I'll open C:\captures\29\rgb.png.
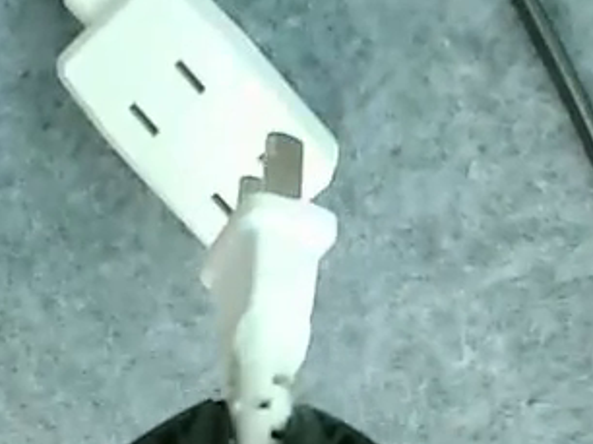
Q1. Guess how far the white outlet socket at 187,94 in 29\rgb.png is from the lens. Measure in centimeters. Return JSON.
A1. {"result_cm": 15.5}

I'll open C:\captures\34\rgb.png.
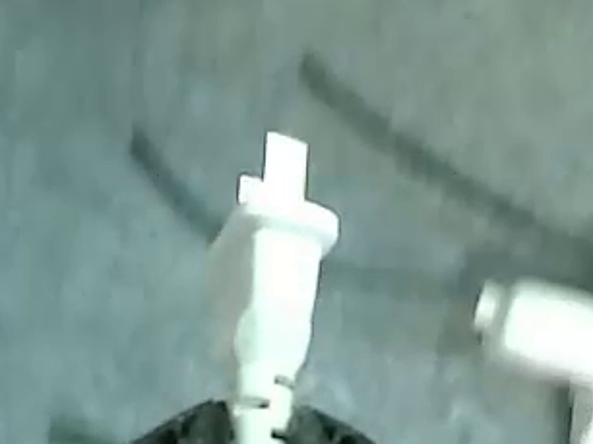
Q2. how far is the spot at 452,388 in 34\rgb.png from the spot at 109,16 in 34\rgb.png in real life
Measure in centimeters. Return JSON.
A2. {"result_cm": 16.9}

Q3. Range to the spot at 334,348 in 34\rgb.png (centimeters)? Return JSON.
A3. {"result_cm": 27.9}

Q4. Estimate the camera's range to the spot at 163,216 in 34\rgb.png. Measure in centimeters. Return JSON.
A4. {"result_cm": 28.6}

